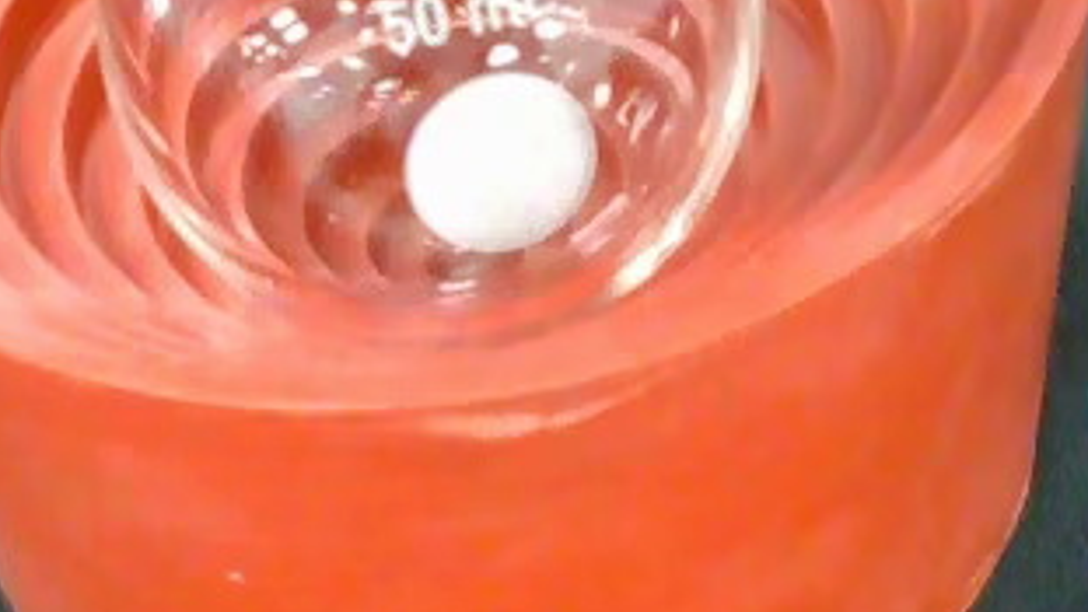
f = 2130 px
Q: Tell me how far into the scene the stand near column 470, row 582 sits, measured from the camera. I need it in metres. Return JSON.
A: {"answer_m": 0.139}
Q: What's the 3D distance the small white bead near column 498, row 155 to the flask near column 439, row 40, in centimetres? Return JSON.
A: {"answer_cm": 0.9}
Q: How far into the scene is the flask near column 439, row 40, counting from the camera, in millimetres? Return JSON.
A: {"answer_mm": 143}
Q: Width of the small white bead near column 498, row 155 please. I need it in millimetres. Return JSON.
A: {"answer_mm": 13}
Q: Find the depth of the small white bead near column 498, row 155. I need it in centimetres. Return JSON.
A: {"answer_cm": 14.1}
